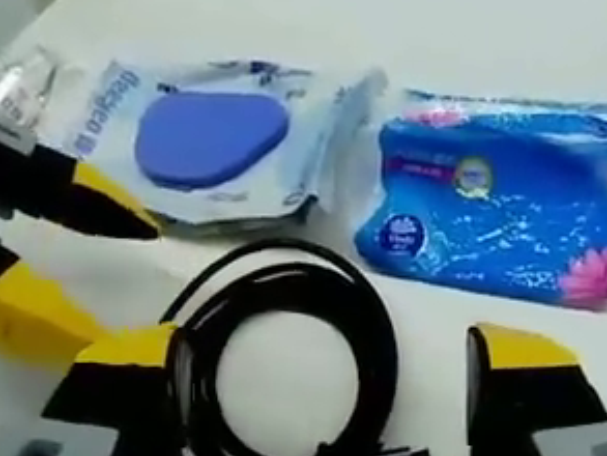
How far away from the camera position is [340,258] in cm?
18.8

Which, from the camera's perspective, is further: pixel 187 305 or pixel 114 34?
pixel 114 34

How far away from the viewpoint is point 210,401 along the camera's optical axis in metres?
0.175

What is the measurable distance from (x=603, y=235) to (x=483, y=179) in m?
0.062

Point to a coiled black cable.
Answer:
[367, 345]

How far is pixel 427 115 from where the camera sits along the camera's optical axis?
0.226 metres

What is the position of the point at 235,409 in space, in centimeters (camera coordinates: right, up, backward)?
(-3.0, -8.1, -17.9)

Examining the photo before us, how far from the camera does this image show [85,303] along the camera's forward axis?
0.756 ft

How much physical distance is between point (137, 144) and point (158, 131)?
1.7 cm

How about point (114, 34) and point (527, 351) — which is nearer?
point (527, 351)

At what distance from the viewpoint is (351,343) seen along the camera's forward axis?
7.08 inches

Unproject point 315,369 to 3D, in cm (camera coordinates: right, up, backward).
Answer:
(0.5, -6.1, -17.9)

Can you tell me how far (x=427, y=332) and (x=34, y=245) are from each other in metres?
0.258

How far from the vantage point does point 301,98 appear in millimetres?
254

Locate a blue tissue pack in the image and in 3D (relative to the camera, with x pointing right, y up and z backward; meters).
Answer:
(512, 200), at (0.094, 0.009, -0.181)

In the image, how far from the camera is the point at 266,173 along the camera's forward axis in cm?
23.1

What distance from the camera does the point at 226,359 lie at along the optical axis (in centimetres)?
19.3

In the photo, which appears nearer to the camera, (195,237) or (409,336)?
(409,336)

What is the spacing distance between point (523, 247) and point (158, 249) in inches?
7.32

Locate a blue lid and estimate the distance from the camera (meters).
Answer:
(201, 137), 0.257 meters
